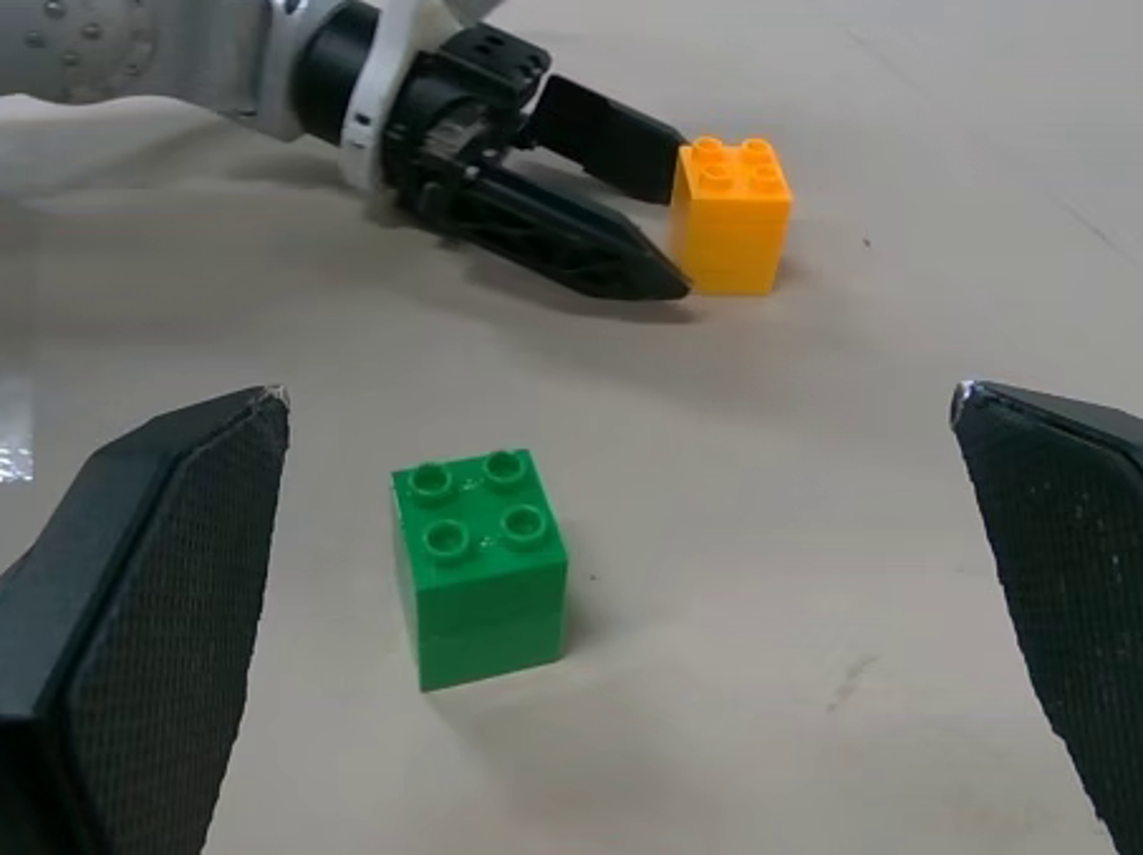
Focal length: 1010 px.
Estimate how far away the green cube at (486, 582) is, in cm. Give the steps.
True size ≈ 4.4 cm
Endpoints: (462, 461), (504, 671)
Size in the image = sqrt((504 - 462)^2 + (671 - 461)^2) = 214 px
Distance = focal length * true size / size in the image = 1010 * 4.4 / 214 = 20.8 cm
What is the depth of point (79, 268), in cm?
31.6
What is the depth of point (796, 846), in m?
0.18
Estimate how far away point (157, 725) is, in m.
0.07
